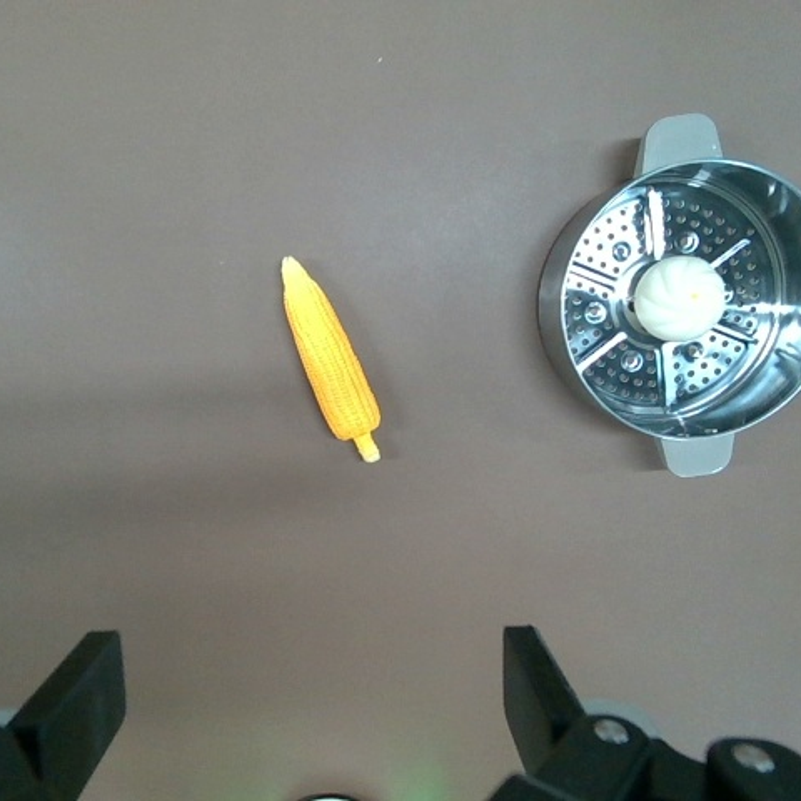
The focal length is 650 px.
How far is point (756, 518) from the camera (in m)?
0.647
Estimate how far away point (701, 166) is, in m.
0.528
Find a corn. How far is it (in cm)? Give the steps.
Location: (344, 396)
Opposite edges: (285, 258), (372, 462)
Apparent size = √((372 − 285)² + (462 − 258)²) = 222 px
Actual size ≈ 21.0 cm
Distance = focal length × actual size / apparent size = 650 × 21.0 / 222 = 61.5 cm
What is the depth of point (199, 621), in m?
0.677
